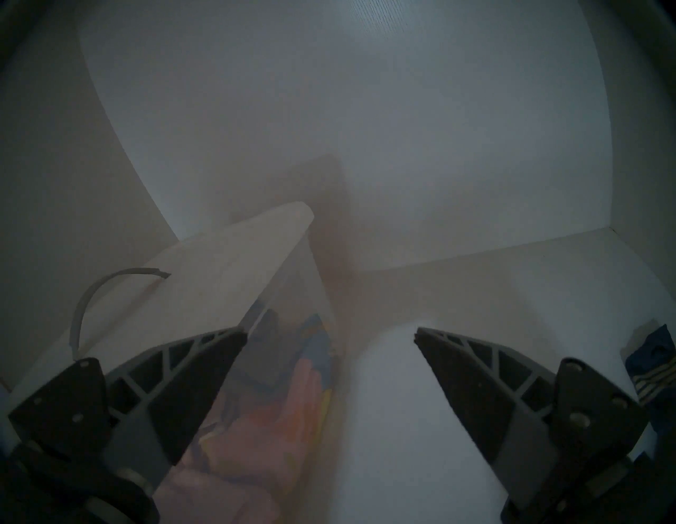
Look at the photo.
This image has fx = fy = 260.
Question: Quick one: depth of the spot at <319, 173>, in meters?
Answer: 0.481 meters

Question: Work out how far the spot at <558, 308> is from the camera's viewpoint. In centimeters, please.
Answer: 31.5 centimeters

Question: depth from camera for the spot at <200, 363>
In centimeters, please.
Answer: 7.7 centimeters

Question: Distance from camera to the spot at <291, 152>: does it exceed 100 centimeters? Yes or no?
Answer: No

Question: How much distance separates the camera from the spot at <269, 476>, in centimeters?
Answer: 22.3 centimeters

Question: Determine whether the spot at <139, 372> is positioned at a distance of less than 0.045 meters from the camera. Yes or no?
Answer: No

